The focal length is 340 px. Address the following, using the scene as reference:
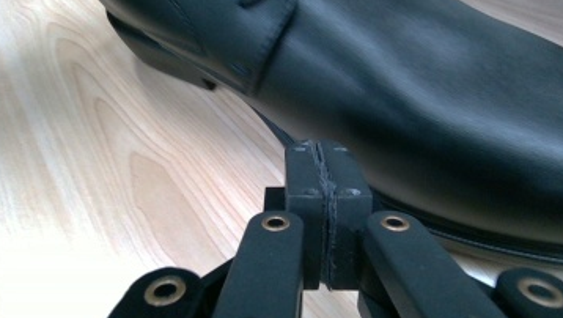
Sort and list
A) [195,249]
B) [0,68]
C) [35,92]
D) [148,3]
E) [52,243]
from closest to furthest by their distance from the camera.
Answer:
[148,3] → [195,249] → [52,243] → [35,92] → [0,68]

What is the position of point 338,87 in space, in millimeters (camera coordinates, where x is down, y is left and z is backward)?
(-21, -17, -100)

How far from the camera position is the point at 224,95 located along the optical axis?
0.654 feet

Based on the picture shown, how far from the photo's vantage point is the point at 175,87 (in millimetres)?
213

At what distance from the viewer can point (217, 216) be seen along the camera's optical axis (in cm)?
16.6

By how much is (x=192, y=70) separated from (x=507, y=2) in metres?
0.176

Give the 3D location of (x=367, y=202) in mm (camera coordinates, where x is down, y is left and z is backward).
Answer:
(9, -19, -75)

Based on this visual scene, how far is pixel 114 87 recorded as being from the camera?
0.748 feet

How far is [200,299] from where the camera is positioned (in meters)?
0.057

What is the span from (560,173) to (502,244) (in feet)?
0.101

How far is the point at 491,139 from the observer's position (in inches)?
3.47

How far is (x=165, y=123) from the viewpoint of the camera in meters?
0.201

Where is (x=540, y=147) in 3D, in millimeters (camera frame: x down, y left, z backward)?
(-3, -67, -87)

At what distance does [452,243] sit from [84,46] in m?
0.276

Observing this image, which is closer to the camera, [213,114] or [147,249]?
[147,249]

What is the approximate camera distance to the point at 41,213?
7.73 inches

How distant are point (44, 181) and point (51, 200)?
0.62 inches

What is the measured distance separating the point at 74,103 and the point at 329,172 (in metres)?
0.216

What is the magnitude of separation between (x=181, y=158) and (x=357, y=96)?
0.389ft

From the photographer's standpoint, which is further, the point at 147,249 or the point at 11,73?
the point at 11,73

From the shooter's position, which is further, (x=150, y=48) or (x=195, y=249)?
(x=150, y=48)

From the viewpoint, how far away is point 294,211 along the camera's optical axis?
0.254ft

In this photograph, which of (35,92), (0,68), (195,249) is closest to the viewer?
(195,249)
